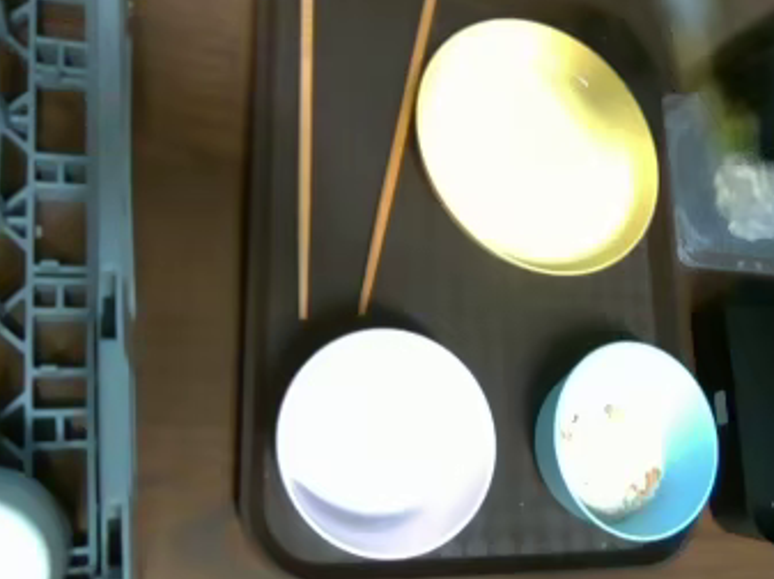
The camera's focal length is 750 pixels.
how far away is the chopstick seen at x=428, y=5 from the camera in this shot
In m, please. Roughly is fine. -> 0.51 m
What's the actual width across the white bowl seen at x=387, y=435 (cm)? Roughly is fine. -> 12 cm
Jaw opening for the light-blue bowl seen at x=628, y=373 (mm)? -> 119 mm
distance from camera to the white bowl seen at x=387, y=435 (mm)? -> 431 mm
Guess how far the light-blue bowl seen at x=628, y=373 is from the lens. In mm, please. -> 487 mm
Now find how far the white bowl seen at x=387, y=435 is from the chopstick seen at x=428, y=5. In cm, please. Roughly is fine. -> 30 cm
